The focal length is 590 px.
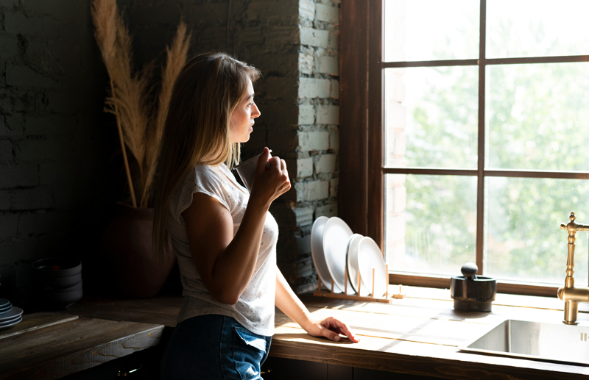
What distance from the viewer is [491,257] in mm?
2420

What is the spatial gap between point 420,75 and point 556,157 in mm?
643

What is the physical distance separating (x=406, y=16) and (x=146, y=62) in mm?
1151

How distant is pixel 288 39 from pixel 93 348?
4.45ft

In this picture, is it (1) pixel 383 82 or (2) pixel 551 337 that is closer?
(2) pixel 551 337

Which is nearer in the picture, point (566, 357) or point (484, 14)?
point (566, 357)

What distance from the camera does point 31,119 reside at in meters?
2.19

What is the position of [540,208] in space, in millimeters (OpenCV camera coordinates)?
(978, 73, 2338)

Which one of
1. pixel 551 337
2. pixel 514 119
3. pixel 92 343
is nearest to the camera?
pixel 92 343

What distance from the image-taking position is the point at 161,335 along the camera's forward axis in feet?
6.12

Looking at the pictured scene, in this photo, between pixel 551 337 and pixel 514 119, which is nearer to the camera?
pixel 551 337

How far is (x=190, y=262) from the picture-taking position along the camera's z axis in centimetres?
146

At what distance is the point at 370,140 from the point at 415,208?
35cm

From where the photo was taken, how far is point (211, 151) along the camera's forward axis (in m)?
1.45

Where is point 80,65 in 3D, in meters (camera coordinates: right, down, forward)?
(-0.87, -0.51, 2.40)

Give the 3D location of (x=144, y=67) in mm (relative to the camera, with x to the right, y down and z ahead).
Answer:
(-649, -533, 2551)

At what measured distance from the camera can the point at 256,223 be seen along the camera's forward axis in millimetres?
1360

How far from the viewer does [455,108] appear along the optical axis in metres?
2.46

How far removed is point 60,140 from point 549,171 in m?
1.93

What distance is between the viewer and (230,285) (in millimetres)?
1351

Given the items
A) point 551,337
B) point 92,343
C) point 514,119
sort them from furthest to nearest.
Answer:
point 514,119
point 551,337
point 92,343

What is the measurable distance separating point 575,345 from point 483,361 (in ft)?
2.05

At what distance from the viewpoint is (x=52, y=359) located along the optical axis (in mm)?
1527
